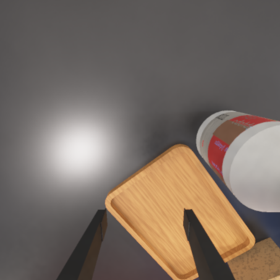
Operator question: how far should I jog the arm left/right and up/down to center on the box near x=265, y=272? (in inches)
5.4 in to the right and 3.9 in down.
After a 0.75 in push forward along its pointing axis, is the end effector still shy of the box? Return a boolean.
True
